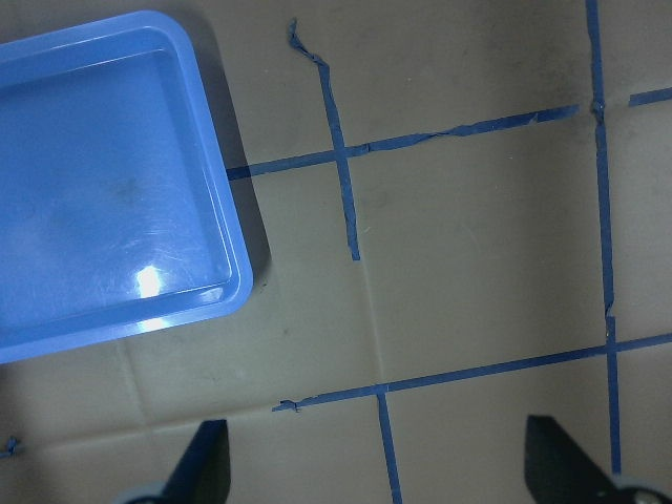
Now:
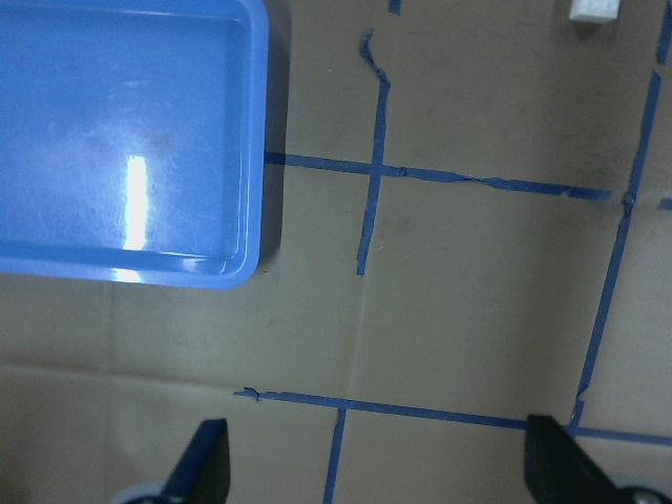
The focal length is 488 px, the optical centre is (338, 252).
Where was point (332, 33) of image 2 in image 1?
[256, 34]
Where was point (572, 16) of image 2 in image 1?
out of view
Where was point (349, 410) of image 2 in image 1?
[387, 393]
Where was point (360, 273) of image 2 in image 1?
[356, 258]
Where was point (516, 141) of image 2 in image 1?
[468, 83]
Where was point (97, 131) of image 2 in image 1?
[63, 199]
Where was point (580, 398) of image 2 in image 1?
[609, 315]
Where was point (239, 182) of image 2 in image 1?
[213, 206]
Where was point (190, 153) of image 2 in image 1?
[158, 193]
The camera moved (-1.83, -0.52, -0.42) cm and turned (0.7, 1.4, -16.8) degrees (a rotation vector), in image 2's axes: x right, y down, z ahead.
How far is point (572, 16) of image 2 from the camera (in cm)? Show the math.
Match in image 1: out of view, so can't triangulate
Estimated depth ≈ 41.2 cm
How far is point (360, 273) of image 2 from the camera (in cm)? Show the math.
Match in image 1: (356, 258)
Lens distortion: small
With the camera's turn undone = (356, 258) rotated by (-0.7, -1.4, 16.8) degrees = (341, 267)
Parallax in x = 341 − 360 = -19 px
Pixels from centre = 341 − 338 = 3 px
Depth = (focal length × move right − pixels from centre × move ahead) ÷ parallax = (488 × (-1.83) − 3 × (-0.42)) ÷ (-19) = (-893.04 − (-1.26)) ÷ (-19) = -891.78 ÷ (-19) = 46.9 cm
